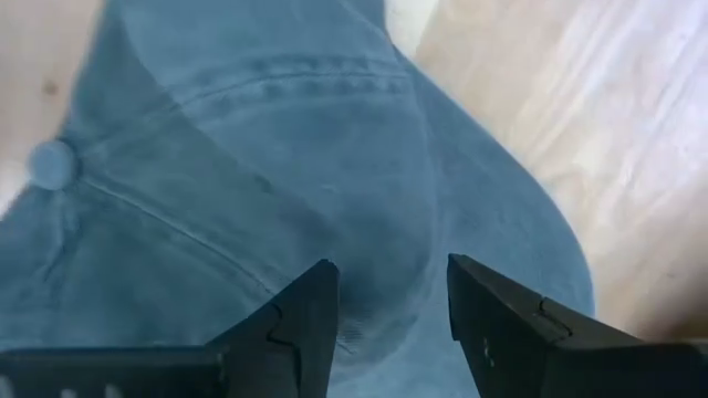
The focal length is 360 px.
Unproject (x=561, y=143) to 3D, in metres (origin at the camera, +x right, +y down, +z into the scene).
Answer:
(0.087, -0.025, 0.151)

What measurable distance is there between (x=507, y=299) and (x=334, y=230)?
0.07 m

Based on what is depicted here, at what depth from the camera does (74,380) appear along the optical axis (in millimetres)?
36

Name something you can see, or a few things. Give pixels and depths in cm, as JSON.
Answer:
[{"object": "blue hat", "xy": [277, 189], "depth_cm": 13.4}]

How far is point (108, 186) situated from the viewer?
13.1cm

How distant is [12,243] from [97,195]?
3.4cm

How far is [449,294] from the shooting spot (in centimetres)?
10.2

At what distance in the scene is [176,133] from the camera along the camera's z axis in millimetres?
128

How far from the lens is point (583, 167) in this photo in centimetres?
15.5

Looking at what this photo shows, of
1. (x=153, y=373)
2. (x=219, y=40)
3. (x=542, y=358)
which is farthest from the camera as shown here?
(x=219, y=40)

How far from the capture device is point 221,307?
0.14m

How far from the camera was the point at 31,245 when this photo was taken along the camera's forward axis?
129 millimetres

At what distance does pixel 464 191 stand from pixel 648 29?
0.09 metres

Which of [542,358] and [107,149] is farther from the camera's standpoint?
[107,149]

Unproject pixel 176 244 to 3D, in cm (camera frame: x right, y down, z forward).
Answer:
(-6.8, 1.6, 13.5)

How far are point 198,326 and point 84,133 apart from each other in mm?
82

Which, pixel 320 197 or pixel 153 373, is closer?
pixel 153 373

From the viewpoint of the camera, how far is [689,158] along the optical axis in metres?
0.15
